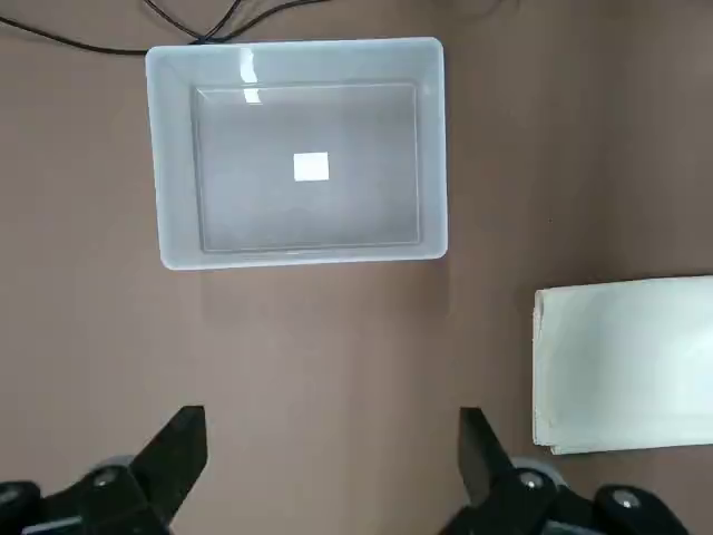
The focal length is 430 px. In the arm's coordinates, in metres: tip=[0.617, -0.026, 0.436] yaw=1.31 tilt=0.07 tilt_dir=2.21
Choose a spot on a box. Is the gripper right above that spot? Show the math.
Box: at (435, 157)
Where the gripper would land: (344, 287)
Error right in the picture ≈ 0.106 m
Error up in the picture ≈ 0.159 m
Picture right, in the arm's axes = (cos(yaw), sin(yaw)) = (cos(1.31), sin(1.31)) = (0.258, 0.966)
Picture up, in the arm's axes = (-sin(yaw), cos(yaw)) = (-0.966, 0.258)
Move = error right * picture right + error up * picture up = 0.106 * (0.258, 0.966) + 0.159 * (-0.966, 0.258) = (-0.126, 0.143) m
Target = tip + move = (0.617, -0.026) + (-0.126, 0.143) = (0.491, 0.117) m
Distance to move = sqrt((-0.126)^2 + 0.143^2) = 0.191 m
Lined up (within 0.02 m)? 0.191 >= 0.02, so no
